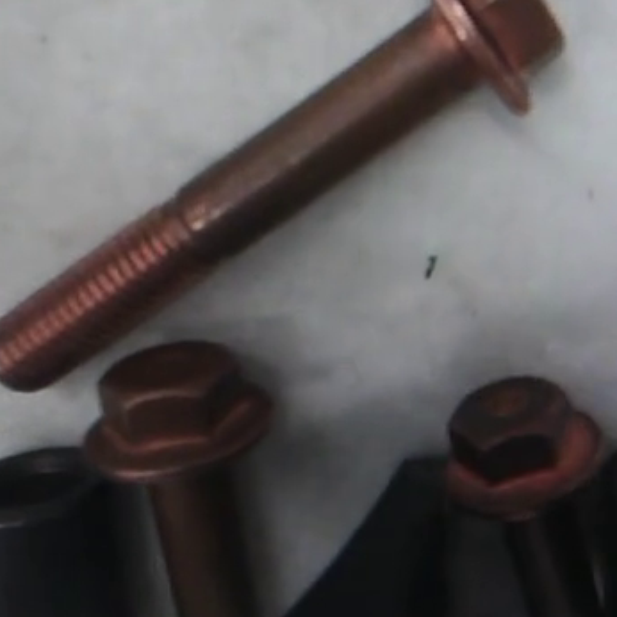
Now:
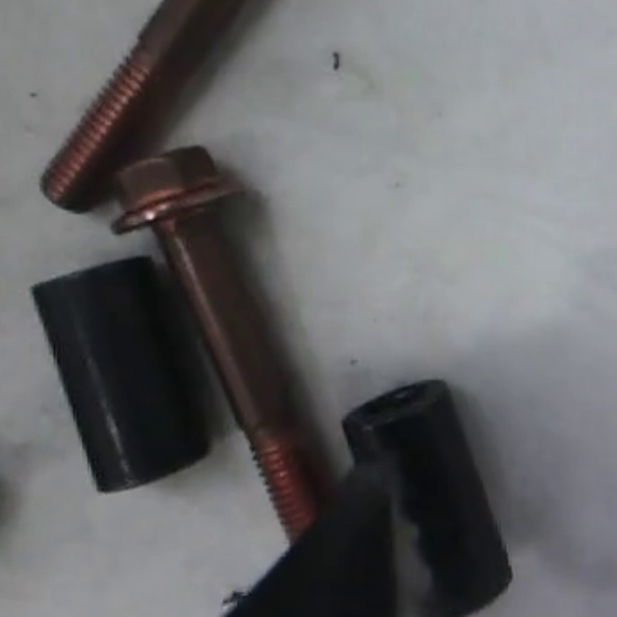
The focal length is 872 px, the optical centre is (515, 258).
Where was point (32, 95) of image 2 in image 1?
out of view
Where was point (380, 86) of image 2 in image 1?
[479, 306]
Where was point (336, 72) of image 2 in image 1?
[426, 279]
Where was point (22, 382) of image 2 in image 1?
out of view
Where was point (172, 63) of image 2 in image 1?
[220, 239]
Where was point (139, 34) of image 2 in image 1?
[183, 191]
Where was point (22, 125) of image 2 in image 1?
out of view
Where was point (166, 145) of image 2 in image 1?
[173, 314]
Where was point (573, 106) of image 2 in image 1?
out of view
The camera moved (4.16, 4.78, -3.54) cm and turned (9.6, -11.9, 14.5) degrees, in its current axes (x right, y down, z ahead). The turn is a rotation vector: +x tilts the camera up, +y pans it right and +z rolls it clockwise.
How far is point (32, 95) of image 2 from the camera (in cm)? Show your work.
Match in image 1: out of view, so can't triangulate
Depth by eye ≈ 13.6 cm
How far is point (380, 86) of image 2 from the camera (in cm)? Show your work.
Match in image 1: (479, 306)
Lens distortion: small
With the camera's turn undone = (479, 306) rotated by (-9.6, 11.9, -14.5) degrees = (694, 440)
Shift in y = 440 - 86 = 354 px
Pixels from centre = 440 - 258 = 182 px
Depth = (focal length × move down - pixels from centre × move ahead) / shift = (872 × 4.78 - 182 × (-3.54)) / 354 = (4168.16 - (-644.28)) / 354 = 4812.44 / 354 = 13.6 cm
